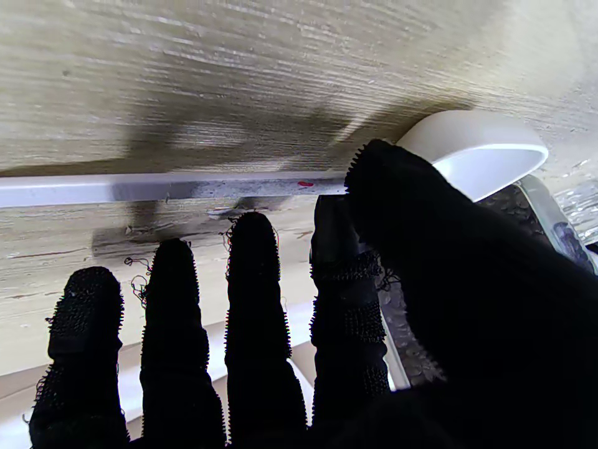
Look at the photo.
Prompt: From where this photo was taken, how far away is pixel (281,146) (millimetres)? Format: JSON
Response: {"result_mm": 100}

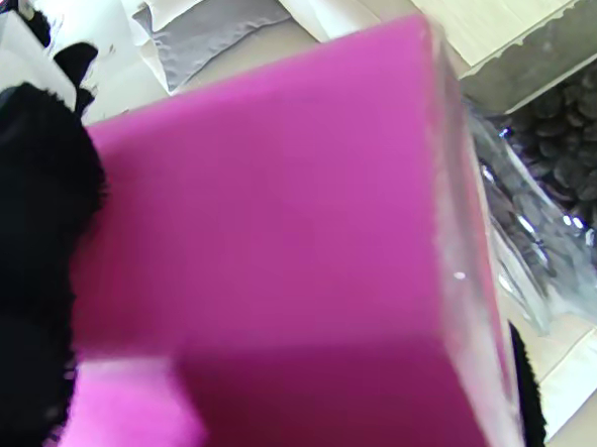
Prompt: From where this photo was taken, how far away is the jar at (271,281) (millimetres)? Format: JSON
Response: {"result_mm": 76}

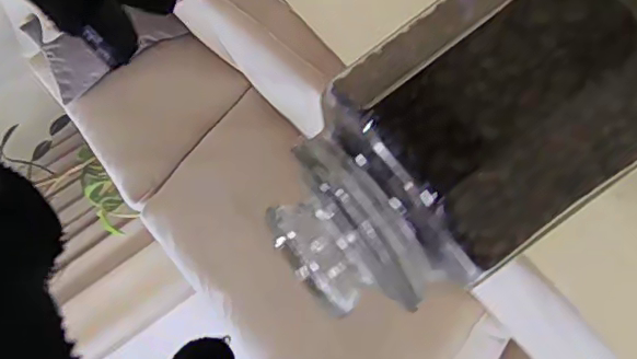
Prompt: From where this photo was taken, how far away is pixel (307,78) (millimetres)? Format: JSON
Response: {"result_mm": 736}

